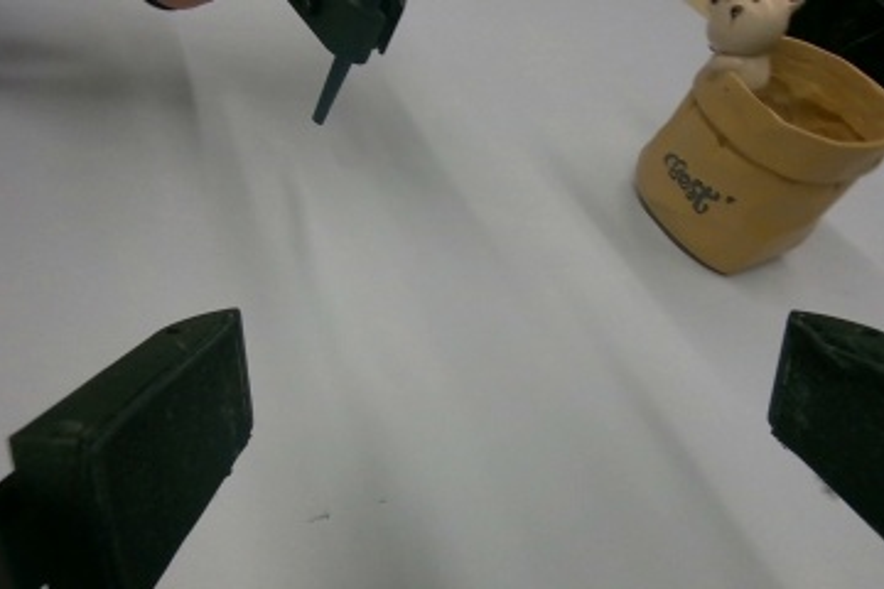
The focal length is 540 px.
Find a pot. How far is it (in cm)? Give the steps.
Location: (759, 173)
Endpoints: (695, 81), (823, 209)
Span in pixels = √((823 - 695)² + (209 - 81)²) = 181 px
Actual span ≈ 7.4 cm
Depth = focal length · actual span / span in pixels = 540 · 7.4 / 181 = 22.1 cm
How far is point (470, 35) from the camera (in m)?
0.353
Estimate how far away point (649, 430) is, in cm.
19.4
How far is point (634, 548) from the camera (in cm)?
16.7
